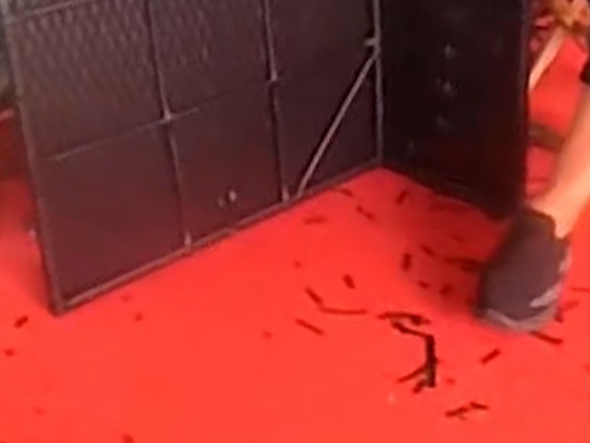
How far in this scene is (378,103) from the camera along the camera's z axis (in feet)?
5.87

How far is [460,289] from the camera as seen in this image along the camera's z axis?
1.55m

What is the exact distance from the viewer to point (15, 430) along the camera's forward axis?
1.34 m

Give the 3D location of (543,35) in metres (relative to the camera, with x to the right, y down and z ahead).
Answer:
(0.417, -0.313, 1.948)

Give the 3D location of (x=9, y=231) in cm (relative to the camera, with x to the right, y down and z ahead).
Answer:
(-44.1, 1.6, 175.4)

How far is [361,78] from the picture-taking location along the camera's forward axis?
1763 millimetres

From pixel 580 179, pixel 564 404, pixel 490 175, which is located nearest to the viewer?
pixel 564 404

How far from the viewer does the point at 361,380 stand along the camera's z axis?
1.37 meters

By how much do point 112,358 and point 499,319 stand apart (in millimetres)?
486

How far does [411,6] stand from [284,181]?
12.63 inches

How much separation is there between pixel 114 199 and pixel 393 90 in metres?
0.49

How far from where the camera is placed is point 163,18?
1.51 m

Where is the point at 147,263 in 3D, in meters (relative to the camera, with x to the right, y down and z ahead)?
(-0.206, 0.058, 1.599)

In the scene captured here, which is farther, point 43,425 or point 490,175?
point 490,175

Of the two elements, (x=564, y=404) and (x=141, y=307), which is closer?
(x=564, y=404)

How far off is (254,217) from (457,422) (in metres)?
0.55

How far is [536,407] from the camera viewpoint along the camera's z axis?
131.2cm

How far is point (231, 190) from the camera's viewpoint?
1682 mm

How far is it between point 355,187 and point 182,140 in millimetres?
338

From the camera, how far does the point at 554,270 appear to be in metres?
1.46

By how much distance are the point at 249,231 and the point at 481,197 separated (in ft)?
1.14

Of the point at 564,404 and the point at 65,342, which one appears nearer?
the point at 564,404

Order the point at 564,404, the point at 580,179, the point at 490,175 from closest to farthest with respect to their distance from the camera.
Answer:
the point at 564,404, the point at 580,179, the point at 490,175
